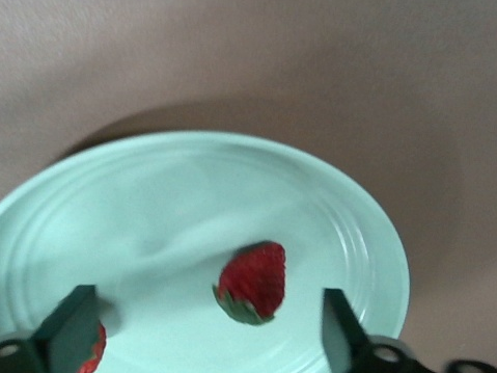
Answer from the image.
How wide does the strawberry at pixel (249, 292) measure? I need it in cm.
I'd put it at 3.1 cm.
